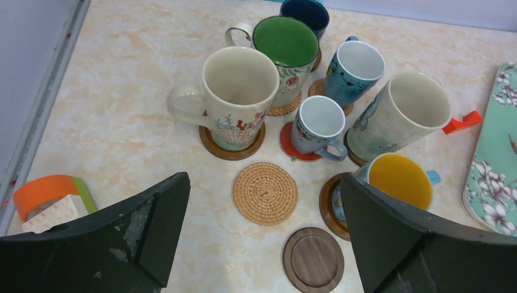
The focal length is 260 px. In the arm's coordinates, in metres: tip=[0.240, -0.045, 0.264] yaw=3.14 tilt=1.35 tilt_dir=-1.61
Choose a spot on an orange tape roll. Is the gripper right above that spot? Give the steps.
Orange tape roll: pixel (49, 188)
Spot straight below the gripper: (234, 241)
Gap right in the picture ~ -0.228 m
Gap up in the picture ~ 0.046 m
Picture right, in the arm's axes = (cos(yaw), sin(yaw)) = (cos(3.14), sin(3.14)) = (-1.000, 0.002)
Picture up, in the arm's axes = (-sin(yaw), cos(yaw)) = (-0.002, -1.000)
Move = gap right * picture right + gap up * picture up = -0.228 * (-1.000, 0.002) + 0.046 * (-0.002, -1.000) = (0.228, -0.046) m
New position = tip + move = (0.240, -0.045) + (0.228, -0.046) = (0.468, -0.091) m
Length of the move = sqrt(0.228**2 + (-0.046)**2) = 0.233 m
Lined up (within 0.02 m)? 0.233 >= 0.02, so no
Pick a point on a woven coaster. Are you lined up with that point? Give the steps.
Woven coaster: pixel (264, 185)
Spot straight below the gripper: (234, 241)
Gap right in the picture ~ 0.042 m
Gap up in the picture ~ 0.082 m
Picture right, in the arm's axes = (cos(yaw), sin(yaw)) = (cos(3.14), sin(3.14)) = (-1.000, 0.002)
Picture up, in the arm's axes = (-sin(yaw), cos(yaw)) = (-0.002, -1.000)
Move = gap right * picture right + gap up * picture up = 0.042 * (-1.000, 0.002) + 0.082 * (-0.002, -1.000) = (-0.042, -0.082) m
New position = tip + move = (0.240, -0.045) + (-0.042, -0.082) = (0.198, -0.127) m
Length of the move = sqrt((-0.042)**2 + (-0.082)**2) = 0.092 m
Lined up (within 0.02 m)? 0.092 >= 0.02, so no
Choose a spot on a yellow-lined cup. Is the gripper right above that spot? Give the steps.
Yellow-lined cup: pixel (392, 172)
Spot straight below the gripper: (234, 241)
Gap right in the picture ~ 0.200 m
Gap up in the picture ~ 0.079 m
Picture right, in the arm's axes = (cos(yaw), sin(yaw)) = (cos(3.14), sin(3.14)) = (-1.000, 0.002)
Picture up, in the arm's axes = (-sin(yaw), cos(yaw)) = (-0.002, -1.000)
Move = gap right * picture right + gap up * picture up = 0.200 * (-1.000, 0.002) + 0.079 * (-0.002, -1.000) = (-0.200, -0.079) m
New position = tip + move = (0.240, -0.045) + (-0.200, -0.079) = (0.040, -0.124) m
Length of the move = sqrt((-0.200)**2 + (-0.079)**2) = 0.215 m
Lined up (within 0.02 m)? 0.215 >= 0.02, so no
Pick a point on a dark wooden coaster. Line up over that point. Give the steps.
Dark wooden coaster: pixel (313, 259)
Spot straight below the gripper: (234, 241)
Gap right in the picture ~ 0.111 m
Gap up in the picture ~ -0.023 m
Picture right, in the arm's axes = (cos(yaw), sin(yaw)) = (cos(3.14), sin(3.14)) = (-1.000, 0.002)
Picture up, in the arm's axes = (-sin(yaw), cos(yaw)) = (-0.002, -1.000)
Move = gap right * picture right + gap up * picture up = 0.111 * (-1.000, 0.002) + (-0.023) * (-0.002, -1.000) = (-0.111, 0.023) m
New position = tip + move = (0.240, -0.045) + (-0.111, 0.023) = (0.129, -0.022) m
Length of the move = sqrt((-0.111)**2 + 0.023**2) = 0.113 m
Lined up before moving (within 0.02 m)? 0.113 >= 0.02, so no
